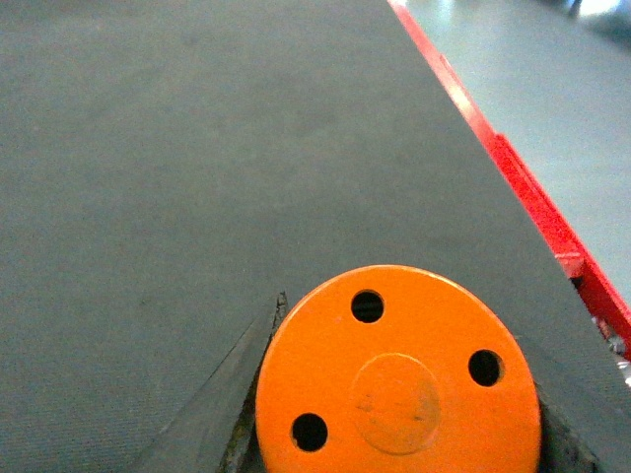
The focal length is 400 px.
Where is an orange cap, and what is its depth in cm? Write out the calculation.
Position in the image: (392, 373)
Opposite edges: (261, 369), (527, 369)
Apparent size = 527 - 261 = 266 px
Physical size ≈ 4.6 cm
Distance from the camera = focal length × physical size / apparent size = 400 × 4.6 / 266 = 6.9 cm
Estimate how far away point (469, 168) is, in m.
0.439
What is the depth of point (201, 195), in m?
0.414
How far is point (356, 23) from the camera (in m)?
0.747
